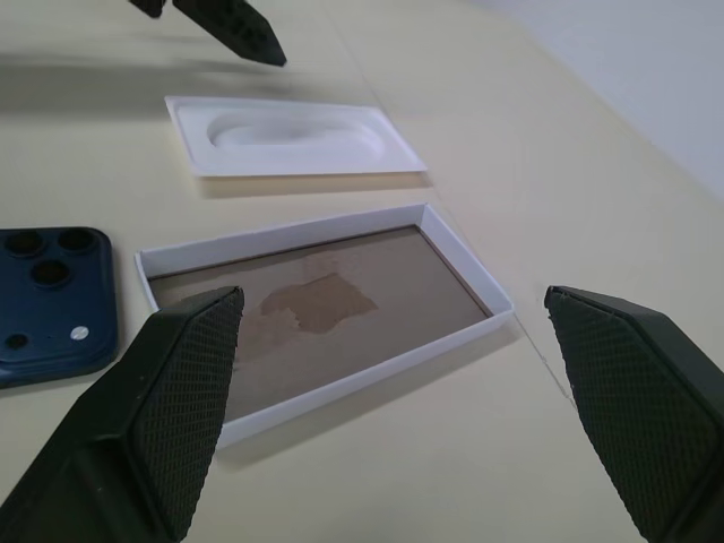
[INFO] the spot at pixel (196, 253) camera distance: 0.222 meters
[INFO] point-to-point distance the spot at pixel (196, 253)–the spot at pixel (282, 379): 0.079 meters
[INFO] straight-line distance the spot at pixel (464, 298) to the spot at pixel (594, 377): 0.177 meters
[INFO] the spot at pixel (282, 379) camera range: 0.193 meters
